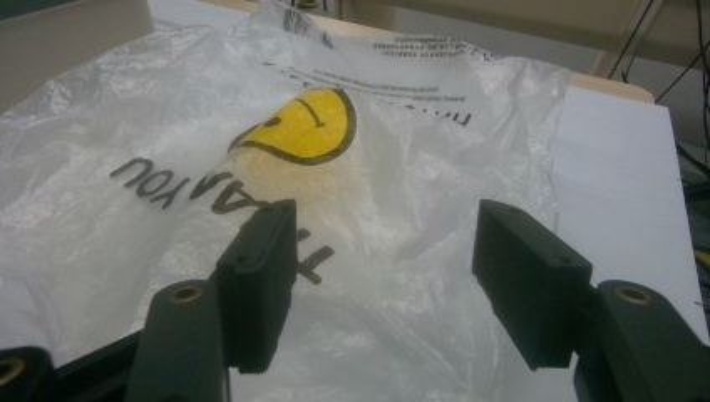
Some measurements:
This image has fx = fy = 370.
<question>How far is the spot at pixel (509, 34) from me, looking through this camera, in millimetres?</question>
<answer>2165</answer>
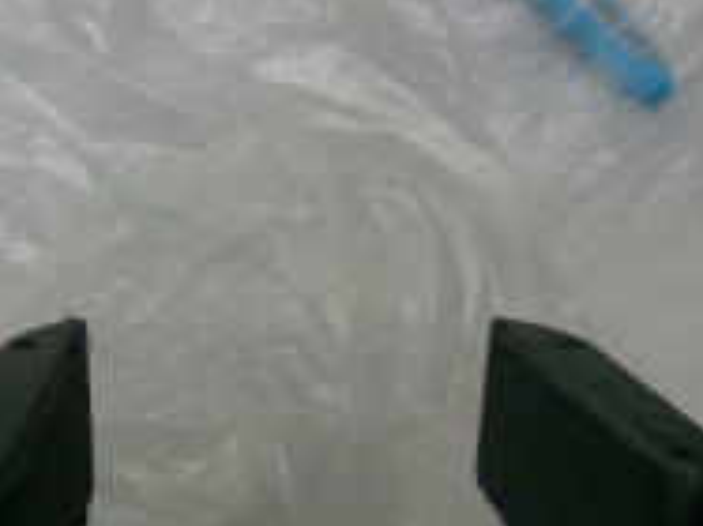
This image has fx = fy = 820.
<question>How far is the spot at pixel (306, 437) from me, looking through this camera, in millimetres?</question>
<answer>155</answer>
